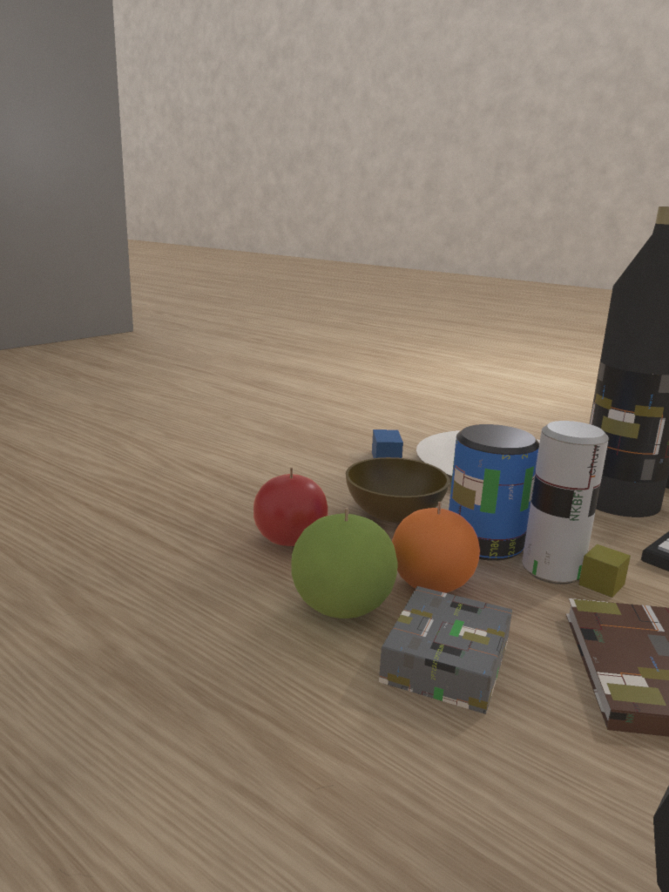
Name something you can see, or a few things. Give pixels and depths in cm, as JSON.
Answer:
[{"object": "block", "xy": [604, 570], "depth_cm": 57.0}]

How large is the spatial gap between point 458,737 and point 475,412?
0.710 metres

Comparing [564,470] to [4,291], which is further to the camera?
[4,291]

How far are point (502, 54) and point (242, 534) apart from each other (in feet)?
9.562

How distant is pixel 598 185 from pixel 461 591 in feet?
8.717

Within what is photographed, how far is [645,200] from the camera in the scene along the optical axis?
104.77 inches

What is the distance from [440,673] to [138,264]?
298.3 cm

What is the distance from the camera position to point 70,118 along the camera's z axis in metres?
1.350

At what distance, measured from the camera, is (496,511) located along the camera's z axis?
60.4cm

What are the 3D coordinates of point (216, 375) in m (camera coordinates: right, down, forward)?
(-0.214, -0.128, 1.235)

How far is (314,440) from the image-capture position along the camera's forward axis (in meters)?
0.920

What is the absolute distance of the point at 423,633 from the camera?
1.527 ft

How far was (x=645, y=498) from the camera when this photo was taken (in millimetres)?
719

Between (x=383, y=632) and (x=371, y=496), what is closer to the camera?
(x=383, y=632)

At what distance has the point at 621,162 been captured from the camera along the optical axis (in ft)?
8.799

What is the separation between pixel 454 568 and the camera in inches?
21.11

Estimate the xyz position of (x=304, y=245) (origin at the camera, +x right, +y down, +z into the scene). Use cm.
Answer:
(-16.6, -110.9, 376.9)

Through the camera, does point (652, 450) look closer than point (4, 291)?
Yes
